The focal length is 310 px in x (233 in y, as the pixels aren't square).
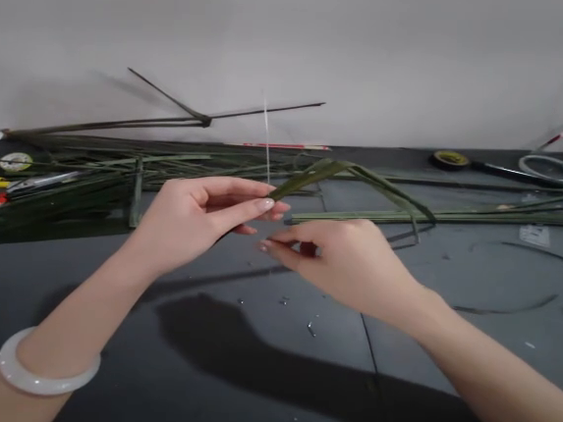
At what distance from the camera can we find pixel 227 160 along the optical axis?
51.1cm

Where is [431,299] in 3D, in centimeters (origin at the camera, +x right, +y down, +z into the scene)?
(9.6, 7.7, 22.7)

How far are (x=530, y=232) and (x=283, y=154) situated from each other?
0.397 meters

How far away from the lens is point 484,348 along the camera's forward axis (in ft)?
0.761

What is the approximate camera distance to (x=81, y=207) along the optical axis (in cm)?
38.4

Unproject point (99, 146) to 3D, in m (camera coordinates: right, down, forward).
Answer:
(-0.314, -0.149, 0.493)

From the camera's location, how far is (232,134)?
0.554m

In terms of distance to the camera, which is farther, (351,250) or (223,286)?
(223,286)

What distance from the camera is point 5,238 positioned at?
0.349 meters

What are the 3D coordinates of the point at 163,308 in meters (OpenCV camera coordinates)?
(-0.131, 0.143, 0.322)

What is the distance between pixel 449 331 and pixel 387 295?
53 millimetres

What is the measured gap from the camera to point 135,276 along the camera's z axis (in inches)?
7.09

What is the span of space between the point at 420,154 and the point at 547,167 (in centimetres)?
23.1

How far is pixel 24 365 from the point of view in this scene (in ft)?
0.548

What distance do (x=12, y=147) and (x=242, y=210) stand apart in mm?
534

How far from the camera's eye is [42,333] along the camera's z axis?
172mm

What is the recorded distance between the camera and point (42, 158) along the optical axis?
0.450 m

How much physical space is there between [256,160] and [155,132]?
18.9cm

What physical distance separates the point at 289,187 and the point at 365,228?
0.062 metres
